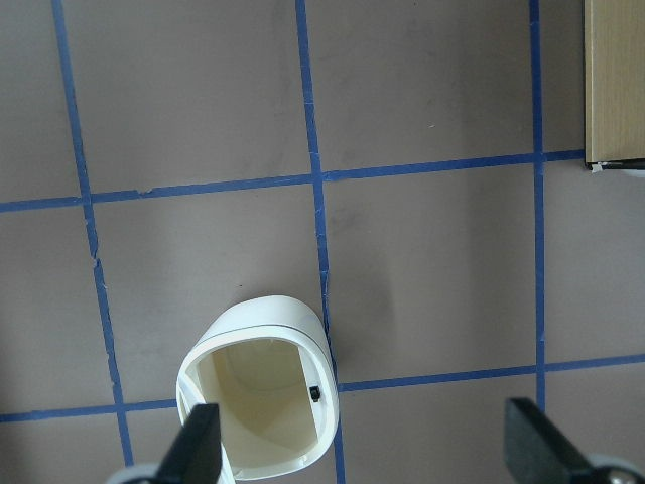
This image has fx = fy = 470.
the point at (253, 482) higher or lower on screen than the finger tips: Lower.
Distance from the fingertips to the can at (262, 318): 257 mm.
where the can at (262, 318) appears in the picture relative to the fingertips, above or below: Above.
